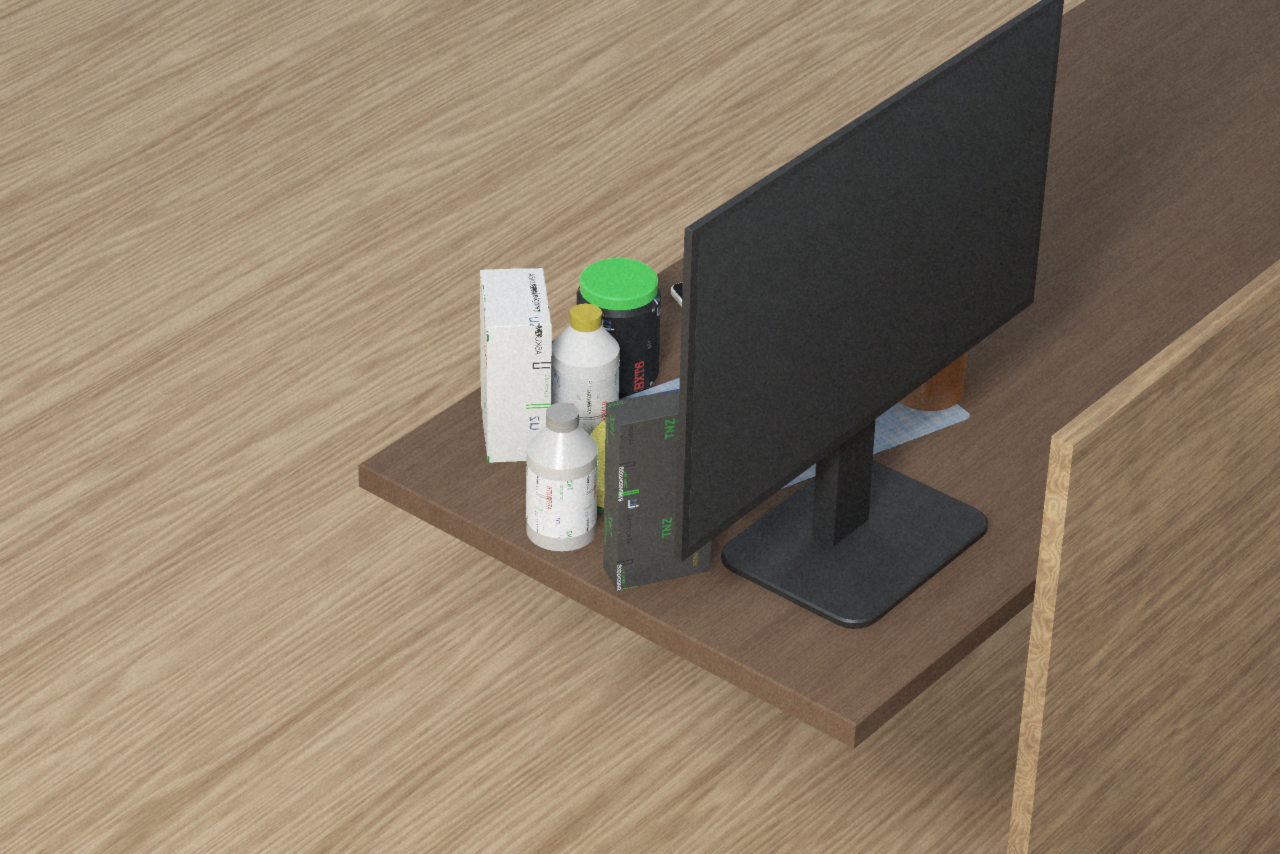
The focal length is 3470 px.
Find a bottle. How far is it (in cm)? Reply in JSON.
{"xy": [585, 366], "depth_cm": 328.0}
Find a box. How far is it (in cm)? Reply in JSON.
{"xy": [514, 359], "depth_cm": 324.5}
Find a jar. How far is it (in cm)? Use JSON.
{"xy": [627, 316], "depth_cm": 334.8}
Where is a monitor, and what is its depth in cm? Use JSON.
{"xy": [859, 324], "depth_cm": 305.0}
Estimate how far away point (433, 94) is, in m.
5.353
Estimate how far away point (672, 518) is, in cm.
312.6
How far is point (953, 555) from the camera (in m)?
3.191
